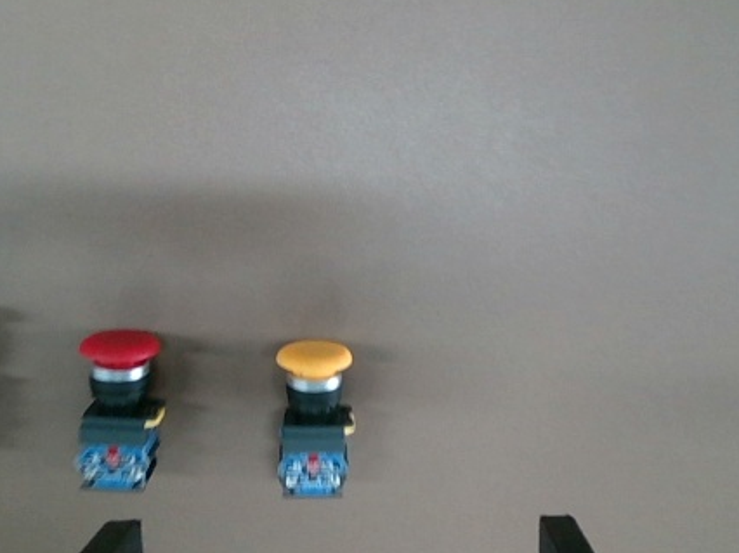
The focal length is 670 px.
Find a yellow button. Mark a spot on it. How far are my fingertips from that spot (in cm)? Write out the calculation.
Where the fingertips would meet: pixel (341, 529), depth ≈ 16.4 cm
Yellow button: pixel (306, 359), depth ≈ 35.1 cm
Ahead = object depth - fingertip depth = 35.1 - 16.4 = 18.7 cm
Right of the fingertips ≈ -3.1 cm
Down from the fingertips ≈ -2.1 cm
Total distance = √(ahead² + right² + down²) = √(18.7² + (-3.1)² + (-2.1)²) = 19.1 cm
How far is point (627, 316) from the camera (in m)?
0.39
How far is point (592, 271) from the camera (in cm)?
37.8
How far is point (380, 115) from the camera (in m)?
0.35
